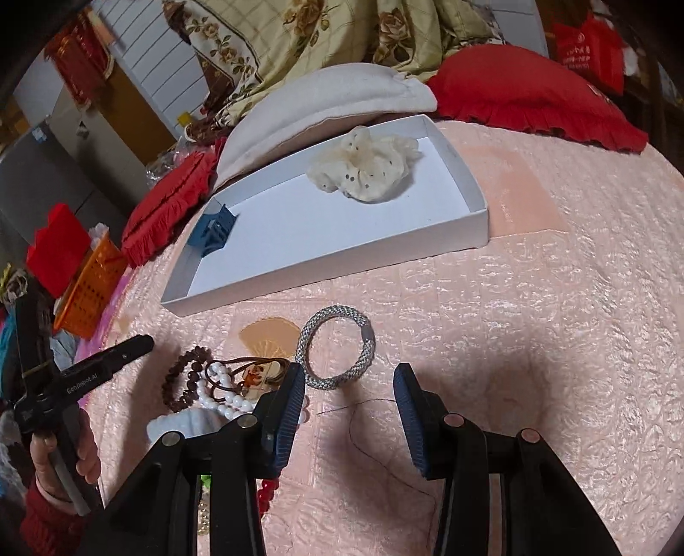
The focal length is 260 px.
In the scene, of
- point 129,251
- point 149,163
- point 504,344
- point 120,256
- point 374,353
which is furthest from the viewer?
point 149,163

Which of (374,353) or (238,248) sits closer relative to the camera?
(374,353)

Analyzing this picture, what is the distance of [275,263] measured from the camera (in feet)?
0.81

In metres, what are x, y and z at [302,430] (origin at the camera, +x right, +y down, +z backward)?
(-0.027, 0.081, -0.154)

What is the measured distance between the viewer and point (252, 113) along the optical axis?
38.5 cm

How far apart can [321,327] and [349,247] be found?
2.37 inches

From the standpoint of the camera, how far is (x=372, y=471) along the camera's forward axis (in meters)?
0.12

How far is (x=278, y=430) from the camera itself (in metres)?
0.07

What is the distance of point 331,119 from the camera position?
31.2cm

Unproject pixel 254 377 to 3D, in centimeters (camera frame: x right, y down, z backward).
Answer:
(-6.5, 5.3, -17.8)

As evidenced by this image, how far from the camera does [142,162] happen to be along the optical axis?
1055 mm

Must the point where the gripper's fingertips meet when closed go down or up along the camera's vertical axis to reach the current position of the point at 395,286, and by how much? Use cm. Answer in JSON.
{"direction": "up", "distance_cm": 4.9}

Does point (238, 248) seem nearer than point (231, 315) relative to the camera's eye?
No

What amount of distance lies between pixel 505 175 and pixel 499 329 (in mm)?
163

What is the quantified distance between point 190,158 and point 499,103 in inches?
23.98

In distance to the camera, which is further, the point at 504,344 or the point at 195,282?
the point at 195,282

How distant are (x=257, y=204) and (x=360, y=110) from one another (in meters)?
0.20

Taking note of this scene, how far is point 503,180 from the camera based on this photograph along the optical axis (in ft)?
0.64

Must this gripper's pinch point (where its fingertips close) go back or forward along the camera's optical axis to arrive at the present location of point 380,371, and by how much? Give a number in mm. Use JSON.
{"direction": "forward", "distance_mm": 28}

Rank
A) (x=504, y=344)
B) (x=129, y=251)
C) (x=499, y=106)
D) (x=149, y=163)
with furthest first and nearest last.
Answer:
(x=149, y=163), (x=129, y=251), (x=499, y=106), (x=504, y=344)

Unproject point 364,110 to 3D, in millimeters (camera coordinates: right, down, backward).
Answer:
(28, -270, -295)

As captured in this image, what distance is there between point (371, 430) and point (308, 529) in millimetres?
77

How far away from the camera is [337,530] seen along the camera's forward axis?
11.0 cm

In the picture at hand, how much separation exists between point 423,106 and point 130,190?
1.89m

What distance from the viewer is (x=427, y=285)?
0.574 feet

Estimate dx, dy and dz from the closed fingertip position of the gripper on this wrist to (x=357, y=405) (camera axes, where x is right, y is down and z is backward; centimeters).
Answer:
(0.7, 2.4, -2.1)

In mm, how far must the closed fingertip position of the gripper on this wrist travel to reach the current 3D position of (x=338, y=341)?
52
